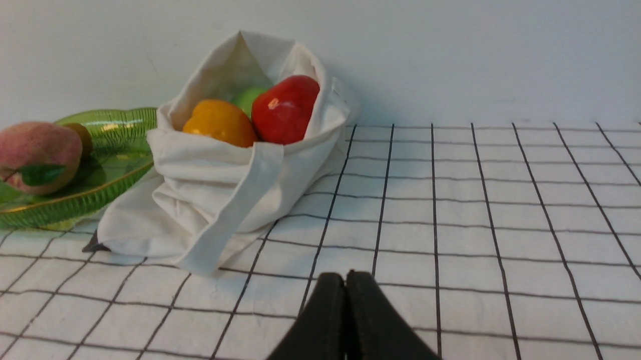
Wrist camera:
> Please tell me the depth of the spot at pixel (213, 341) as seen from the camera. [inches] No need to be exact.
12in, roughly.
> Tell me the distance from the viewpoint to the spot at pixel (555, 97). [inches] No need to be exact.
Approximately 21in.
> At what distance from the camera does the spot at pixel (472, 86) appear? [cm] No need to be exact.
Depth: 55cm.
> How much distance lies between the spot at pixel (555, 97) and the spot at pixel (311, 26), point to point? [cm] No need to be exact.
That's roughly 30cm.
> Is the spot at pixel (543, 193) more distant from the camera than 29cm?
Yes.
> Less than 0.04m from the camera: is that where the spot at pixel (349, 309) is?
No.
